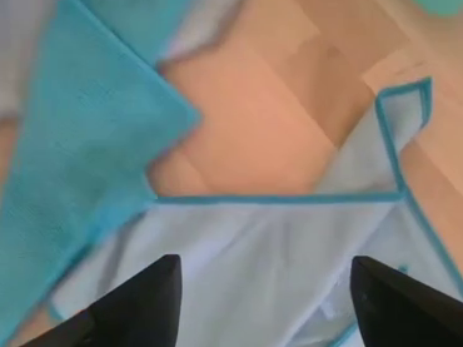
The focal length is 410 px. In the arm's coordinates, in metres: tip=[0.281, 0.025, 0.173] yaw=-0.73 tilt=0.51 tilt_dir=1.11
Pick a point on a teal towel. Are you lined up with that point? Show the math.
Teal towel: at (108, 117)
Going straight down, the gripper lands at: (287, 263)
Gap right in the image ≈ -0.138 m
Gap up in the image ≈ 0.112 m
Image right, in the arm's axes = (cos(yaw), sin(yaw)) = (cos(-0.73), sin(-0.73)) = (0.745, -0.667)
Image up, in the arm's axes = (-sin(yaw), cos(yaw)) = (0.667, 0.745)
Move = gap right × image right + gap up × image up = -0.138 × (0.745, -0.667) + 0.112 × (0.667, 0.745) = (-0.028, 0.175) m
New position = tip + move = (0.281, 0.025) + (-0.028, 0.175) = (0.253, 0.200) m
Distance to move = √((-0.028)² + 0.175²) = 0.177 m
Lined up (within 0.02 m)? 0.177 ≥ 0.02, so no
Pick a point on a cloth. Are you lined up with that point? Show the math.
Cloth: at (267, 248)
Going straight down, the gripper lands at: (287, 263)
Gap right in the image ≈ -0.014 m
Gap up in the image ≈ 0.010 m
Image right, in the arm's axes = (cos(yaw), sin(yaw)) = (cos(-0.73), sin(-0.73)) = (0.745, -0.667)
Image up, in the arm's axes = (-sin(yaw), cos(yaw)) = (0.667, 0.745)
Move = gap right × image right + gap up × image up = -0.014 × (0.745, -0.667) + 0.010 × (0.667, 0.745) = (-0.004, 0.017) m
New position = tip + move = (0.281, 0.025) + (-0.004, 0.017) = (0.277, 0.042) m
Distance to move = √((-0.004)² + 0.017²) = 0.017 m
Lined up (within 0.02 m)? 0.017 < 0.02, so yes
